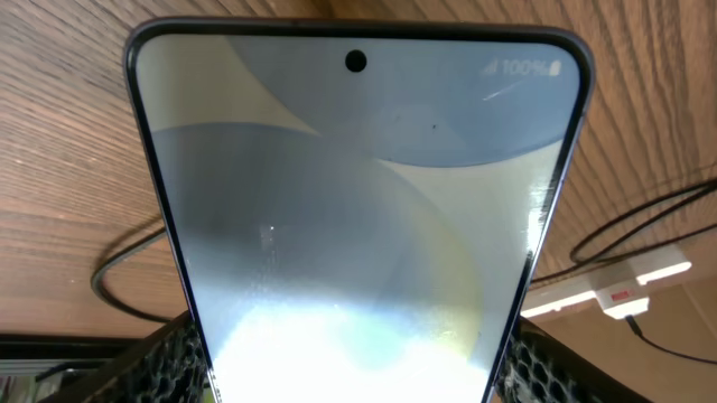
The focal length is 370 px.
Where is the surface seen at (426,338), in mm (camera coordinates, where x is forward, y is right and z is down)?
(86, 16, 32)

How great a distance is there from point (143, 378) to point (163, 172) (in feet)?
0.123

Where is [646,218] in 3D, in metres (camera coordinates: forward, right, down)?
(0.327, 0.261, 0.015)

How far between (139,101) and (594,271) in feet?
1.769

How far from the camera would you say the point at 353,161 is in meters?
0.064

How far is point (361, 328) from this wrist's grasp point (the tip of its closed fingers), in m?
0.012

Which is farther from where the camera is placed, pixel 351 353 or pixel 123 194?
pixel 123 194

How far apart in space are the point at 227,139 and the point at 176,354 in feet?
0.155

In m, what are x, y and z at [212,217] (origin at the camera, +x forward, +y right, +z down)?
(0.070, -0.028, 0.003)

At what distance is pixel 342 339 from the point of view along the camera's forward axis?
0.086 meters

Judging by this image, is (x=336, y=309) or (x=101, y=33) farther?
(x=101, y=33)

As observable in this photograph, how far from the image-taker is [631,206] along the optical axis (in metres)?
0.296

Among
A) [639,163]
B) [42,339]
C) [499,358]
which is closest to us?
[499,358]

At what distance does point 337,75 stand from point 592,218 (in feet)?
1.037

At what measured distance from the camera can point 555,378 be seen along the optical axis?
6.9cm

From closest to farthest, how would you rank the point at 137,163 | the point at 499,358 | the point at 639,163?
the point at 499,358 < the point at 137,163 < the point at 639,163

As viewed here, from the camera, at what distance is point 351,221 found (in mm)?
69

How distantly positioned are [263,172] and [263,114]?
0.010 m

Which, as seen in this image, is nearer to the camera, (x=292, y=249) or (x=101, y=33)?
(x=292, y=249)

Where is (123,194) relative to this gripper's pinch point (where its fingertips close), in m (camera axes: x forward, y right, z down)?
(0.070, -0.107, -0.037)

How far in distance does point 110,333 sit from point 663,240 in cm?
57.7

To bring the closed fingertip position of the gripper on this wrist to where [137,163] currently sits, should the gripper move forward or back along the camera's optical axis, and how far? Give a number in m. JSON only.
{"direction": "forward", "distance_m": 0.056}

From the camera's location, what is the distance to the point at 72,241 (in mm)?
191

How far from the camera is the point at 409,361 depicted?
0.090 m

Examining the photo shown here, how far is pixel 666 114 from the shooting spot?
0.623ft

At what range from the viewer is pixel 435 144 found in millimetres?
62

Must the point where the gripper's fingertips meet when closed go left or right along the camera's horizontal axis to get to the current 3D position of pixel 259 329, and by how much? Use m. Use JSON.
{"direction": "left", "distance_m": 0.022}
